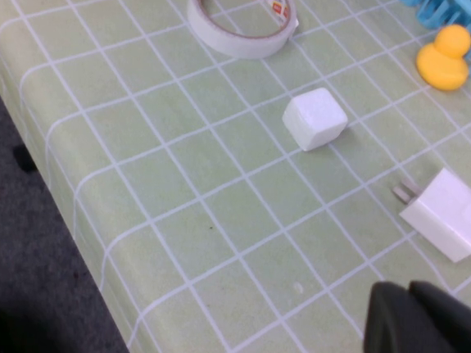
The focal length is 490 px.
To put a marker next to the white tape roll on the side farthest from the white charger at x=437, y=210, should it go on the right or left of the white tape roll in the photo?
left
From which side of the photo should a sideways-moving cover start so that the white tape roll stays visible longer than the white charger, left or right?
right
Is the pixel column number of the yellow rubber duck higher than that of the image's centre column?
yes
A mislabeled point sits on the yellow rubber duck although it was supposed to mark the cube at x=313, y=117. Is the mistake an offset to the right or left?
right
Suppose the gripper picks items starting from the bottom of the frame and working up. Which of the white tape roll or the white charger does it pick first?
the white charger
